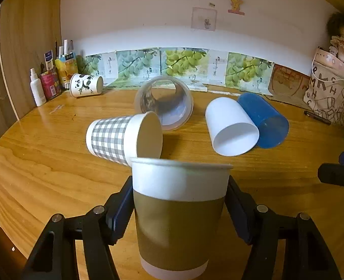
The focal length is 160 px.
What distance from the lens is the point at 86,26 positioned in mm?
382

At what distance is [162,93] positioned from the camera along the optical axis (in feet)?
1.235

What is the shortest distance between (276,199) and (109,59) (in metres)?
0.588

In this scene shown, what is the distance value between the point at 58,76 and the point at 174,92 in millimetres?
435

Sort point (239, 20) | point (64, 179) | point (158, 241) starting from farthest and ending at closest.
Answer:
point (239, 20) > point (64, 179) > point (158, 241)

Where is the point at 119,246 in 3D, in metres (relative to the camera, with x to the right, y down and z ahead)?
(-0.052, 0.102, 0.118)

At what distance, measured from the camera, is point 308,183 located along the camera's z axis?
0.159 m

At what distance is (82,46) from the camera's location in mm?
435

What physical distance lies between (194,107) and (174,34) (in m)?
0.255

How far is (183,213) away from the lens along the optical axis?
7.9cm

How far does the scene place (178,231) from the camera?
8.0cm

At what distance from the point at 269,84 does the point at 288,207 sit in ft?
1.399

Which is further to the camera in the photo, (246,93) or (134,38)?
(134,38)

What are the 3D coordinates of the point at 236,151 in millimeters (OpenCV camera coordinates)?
(90, 16, 206)

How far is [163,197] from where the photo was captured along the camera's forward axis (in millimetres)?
78

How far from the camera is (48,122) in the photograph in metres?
0.293

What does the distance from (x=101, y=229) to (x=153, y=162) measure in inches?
1.85

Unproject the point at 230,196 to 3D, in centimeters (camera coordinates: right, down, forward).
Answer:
(3.9, 3.8, 9.4)

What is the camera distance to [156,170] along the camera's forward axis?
0.259ft

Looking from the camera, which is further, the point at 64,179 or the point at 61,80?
the point at 61,80

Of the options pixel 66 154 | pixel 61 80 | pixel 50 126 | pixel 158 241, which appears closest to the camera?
pixel 158 241

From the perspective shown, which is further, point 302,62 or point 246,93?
point 302,62

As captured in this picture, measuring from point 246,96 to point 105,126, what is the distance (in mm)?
234
